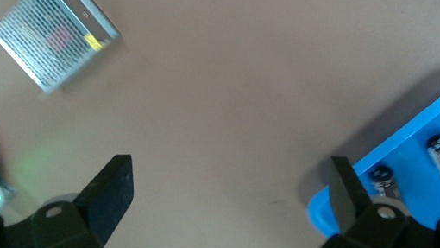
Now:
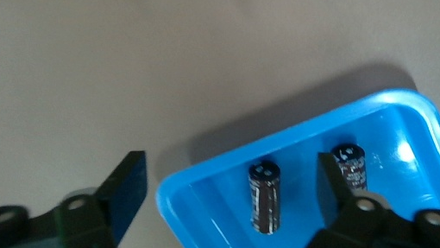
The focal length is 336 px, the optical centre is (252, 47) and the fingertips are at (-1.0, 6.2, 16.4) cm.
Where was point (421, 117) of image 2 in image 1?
out of view
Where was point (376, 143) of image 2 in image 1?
out of view
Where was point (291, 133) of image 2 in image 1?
[391, 141]
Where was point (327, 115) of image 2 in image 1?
[414, 121]
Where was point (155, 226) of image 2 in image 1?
[314, 242]
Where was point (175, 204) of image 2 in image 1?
[326, 217]
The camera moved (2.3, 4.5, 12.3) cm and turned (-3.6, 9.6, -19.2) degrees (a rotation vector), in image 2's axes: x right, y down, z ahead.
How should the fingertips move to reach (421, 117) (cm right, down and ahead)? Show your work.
Match in image 1: out of view, so can't triangulate
Depth ≈ 26.2 cm
Right of the camera = (x - centre x) * depth / focal length = (421 - 252) * 26.2 / 336 = 13.2 cm
Down from the camera = (y - centre y) * depth / focal length = (117 - 47) * 26.2 / 336 = 5.5 cm
From the fingertips = (right, down, depth) - fingertips = (13.2, 5.5, 26.2) - (-1.0, 6.2, 16.4) = (14.2, -0.7, 9.8) cm
Between the fingers? no
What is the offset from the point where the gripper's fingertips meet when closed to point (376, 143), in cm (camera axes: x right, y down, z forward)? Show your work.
Match in image 1: out of view, so can't triangulate
Depth ≈ 30.5 cm
Right of the camera ≈ 11.4 cm
Down from the camera ≈ 8.8 cm
From the fingertips = (right, down, depth) - fingertips = (11.4, 8.8, 30.5) - (-1.0, 6.2, 16.4) = (12.4, 2.6, 14.1) cm
Between the fingers? no
